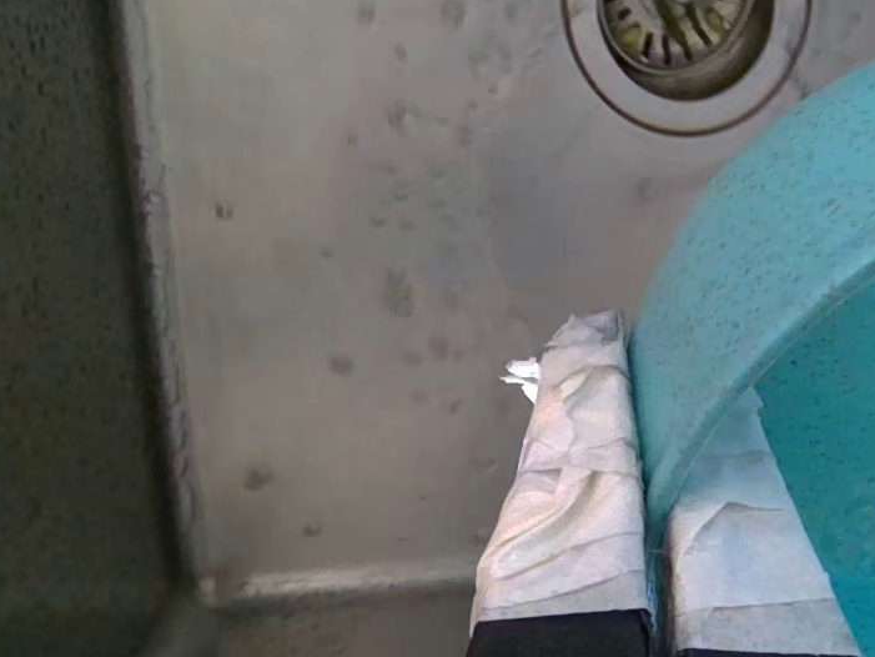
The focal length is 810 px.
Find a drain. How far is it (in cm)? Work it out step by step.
Position in the image: (689, 3)
Edges: (567, 26), (805, 26)
Size in pixels = 805 − 567 = 238 px
Actual size ≈ 11.3 cm
Depth = focal length × actual size ÷ size in pixels = 810 × 11.3 ÷ 238 = 38.5 cm
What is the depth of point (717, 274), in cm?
11.4
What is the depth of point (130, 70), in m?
0.333
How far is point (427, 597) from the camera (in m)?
0.387
